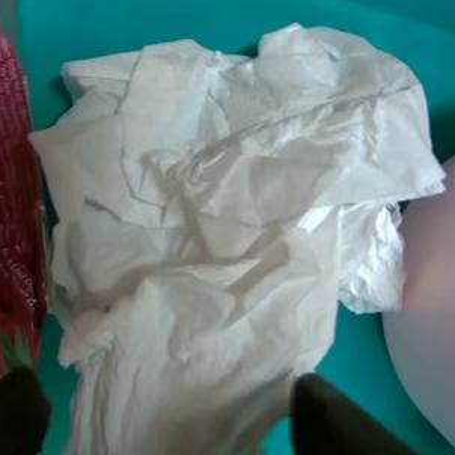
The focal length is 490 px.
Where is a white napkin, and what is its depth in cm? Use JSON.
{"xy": [235, 161], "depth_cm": 9.9}
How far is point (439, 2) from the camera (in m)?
0.147
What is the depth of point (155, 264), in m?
0.095
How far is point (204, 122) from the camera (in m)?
0.111
